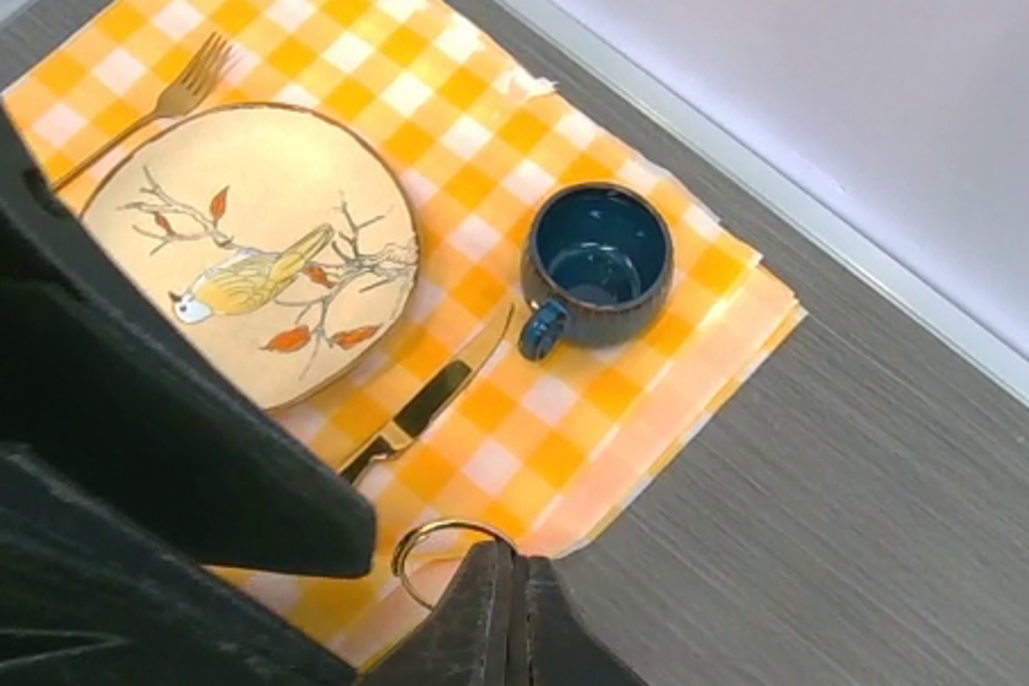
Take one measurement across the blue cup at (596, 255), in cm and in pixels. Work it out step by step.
True size ≈ 9.0 cm
Endpoints: (594, 346), (599, 182)
Apparent size = √((599 - 594)² + (346 - 182)²) = 164 px
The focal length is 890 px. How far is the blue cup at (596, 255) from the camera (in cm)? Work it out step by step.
Depth = focal length · true size / apparent size = 890 · 9.0 / 164 = 48.8 cm
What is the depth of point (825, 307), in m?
0.541
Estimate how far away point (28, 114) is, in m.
0.555
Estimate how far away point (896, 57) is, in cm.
45.7
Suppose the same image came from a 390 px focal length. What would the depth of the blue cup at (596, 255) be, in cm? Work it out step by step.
Depth = focal length · true size / apparent size = 390 · 9.0 / 164 = 21.4 cm
